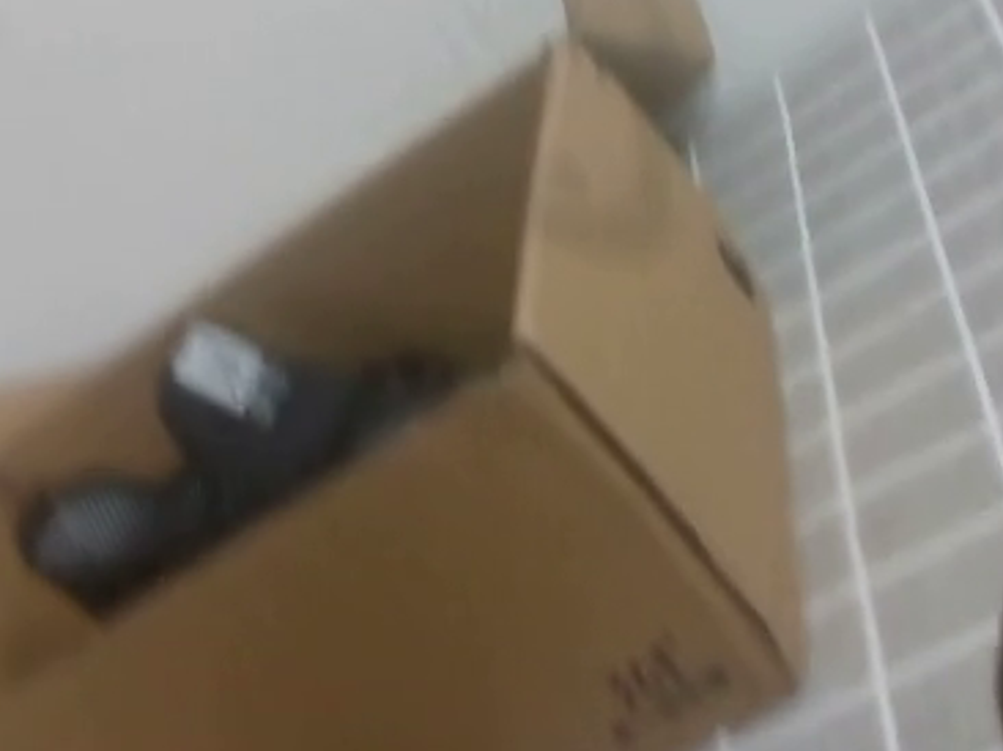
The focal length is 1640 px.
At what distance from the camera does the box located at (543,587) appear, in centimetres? 43.5 centimetres
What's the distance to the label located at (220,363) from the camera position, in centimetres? 59.6 centimetres
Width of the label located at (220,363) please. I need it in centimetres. 2.7 centimetres
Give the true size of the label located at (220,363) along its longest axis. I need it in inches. 1.6 inches
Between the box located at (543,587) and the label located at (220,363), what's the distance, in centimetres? 20.3 centimetres
